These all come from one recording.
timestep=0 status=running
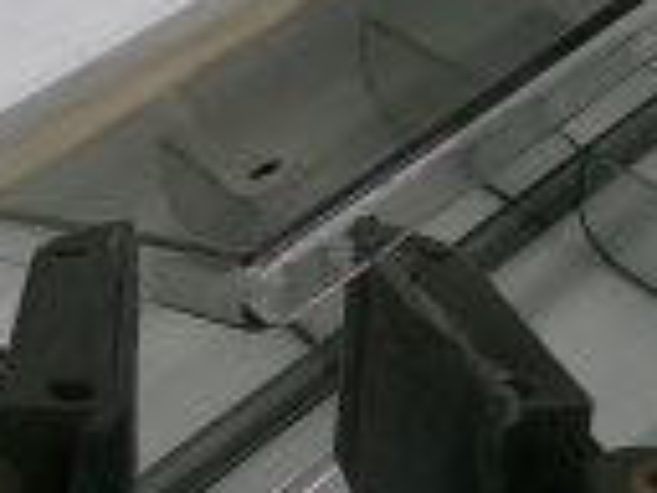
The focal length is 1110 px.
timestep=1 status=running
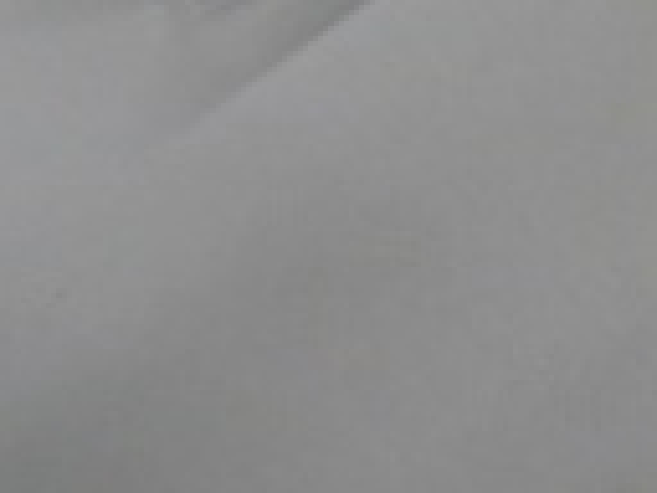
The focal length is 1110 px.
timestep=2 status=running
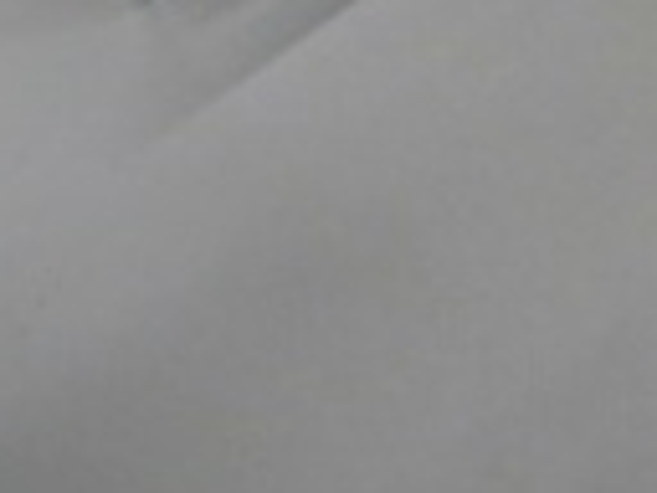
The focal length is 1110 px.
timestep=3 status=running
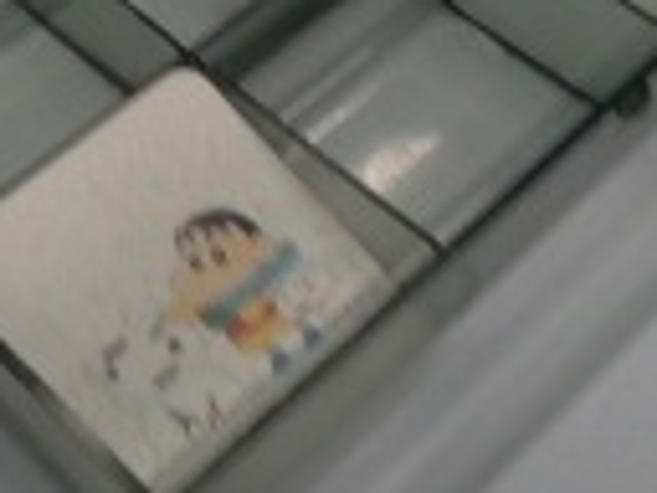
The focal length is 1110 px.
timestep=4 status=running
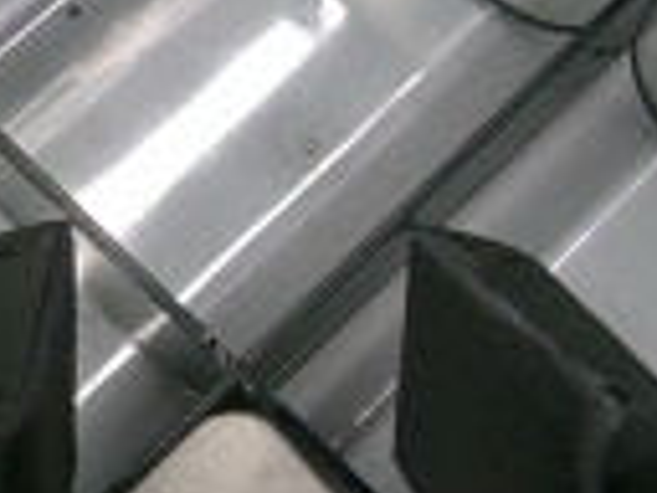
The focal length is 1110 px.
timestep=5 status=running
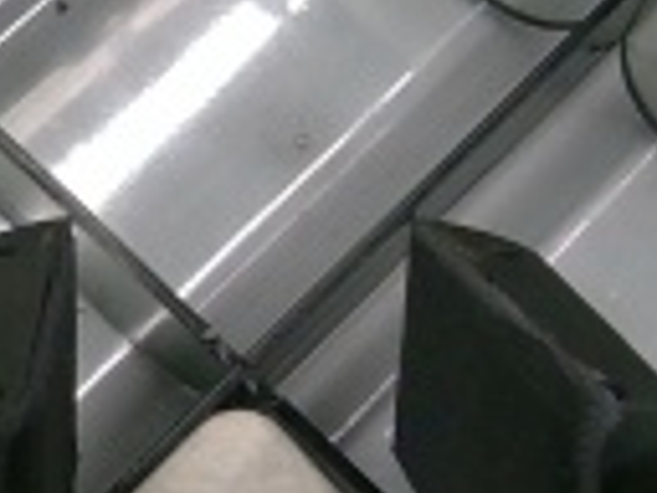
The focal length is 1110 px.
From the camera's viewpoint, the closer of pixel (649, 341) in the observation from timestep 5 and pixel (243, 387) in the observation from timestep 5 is pixel (243, 387) in the observation from timestep 5.
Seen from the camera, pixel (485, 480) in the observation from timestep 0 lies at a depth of 7.9 cm.
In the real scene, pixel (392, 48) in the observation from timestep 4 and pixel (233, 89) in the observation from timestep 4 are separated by 1.9 cm, point to point.
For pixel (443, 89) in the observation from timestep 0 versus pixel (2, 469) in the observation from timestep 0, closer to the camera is pixel (2, 469) in the observation from timestep 0.
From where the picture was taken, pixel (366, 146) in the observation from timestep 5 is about 13.1 cm away.
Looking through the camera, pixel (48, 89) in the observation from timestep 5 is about 12.9 cm away.
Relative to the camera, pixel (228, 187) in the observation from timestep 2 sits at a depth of 17.7 cm.
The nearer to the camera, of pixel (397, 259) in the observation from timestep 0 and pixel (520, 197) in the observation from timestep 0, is pixel (397, 259) in the observation from timestep 0.
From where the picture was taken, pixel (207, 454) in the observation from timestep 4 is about 9.1 cm away.
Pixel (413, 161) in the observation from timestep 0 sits 10.1 cm from the camera.
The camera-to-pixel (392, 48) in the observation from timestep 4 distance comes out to 13.5 cm.
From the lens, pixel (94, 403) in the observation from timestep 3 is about 15.9 cm away.
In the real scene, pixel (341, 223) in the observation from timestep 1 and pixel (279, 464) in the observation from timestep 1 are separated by 4.1 cm, point to point.
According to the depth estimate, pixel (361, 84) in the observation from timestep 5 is 13.3 cm from the camera.
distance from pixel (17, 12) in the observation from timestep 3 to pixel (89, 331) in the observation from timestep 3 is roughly 8.7 cm
